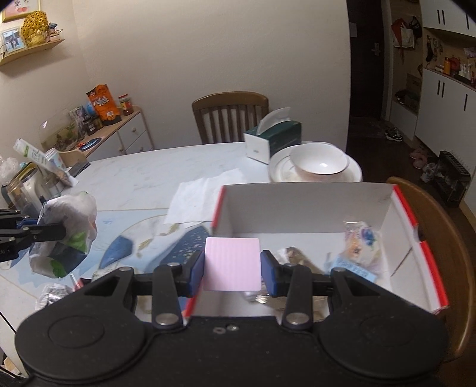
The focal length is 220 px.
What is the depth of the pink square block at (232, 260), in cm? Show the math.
Actual size ≈ 3.7 cm
Opposite edges: (232, 290), (233, 237)
Size in the image = sqrt((233 - 232)^2 + (290 - 237)^2) = 53 px
Depth = focal length * actual size / size in the image = 220 * 3.7 / 53 = 15.4 cm
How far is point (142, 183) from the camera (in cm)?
59.5
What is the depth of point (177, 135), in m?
1.39
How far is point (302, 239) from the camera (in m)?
0.37
